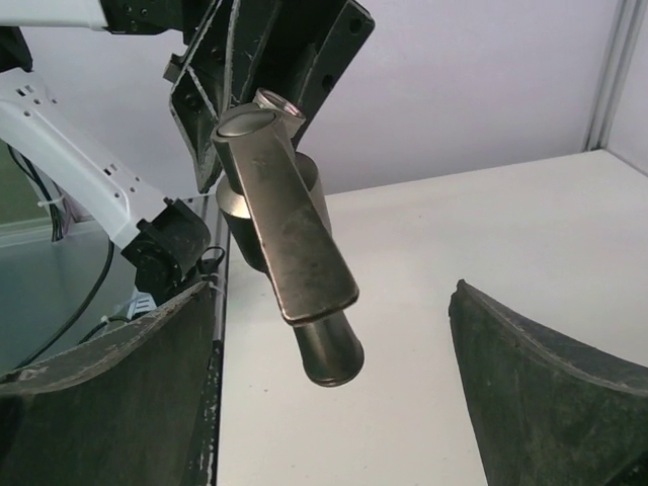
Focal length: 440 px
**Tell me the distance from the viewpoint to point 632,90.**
around 744 millimeters

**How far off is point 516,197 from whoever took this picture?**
around 709 millimeters

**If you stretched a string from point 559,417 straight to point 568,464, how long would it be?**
around 8 millimeters

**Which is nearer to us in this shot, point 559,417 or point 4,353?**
point 559,417

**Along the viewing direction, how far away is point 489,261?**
around 591 millimeters

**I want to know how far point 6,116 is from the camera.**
around 420 millimeters

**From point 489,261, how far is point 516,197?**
around 179 millimeters

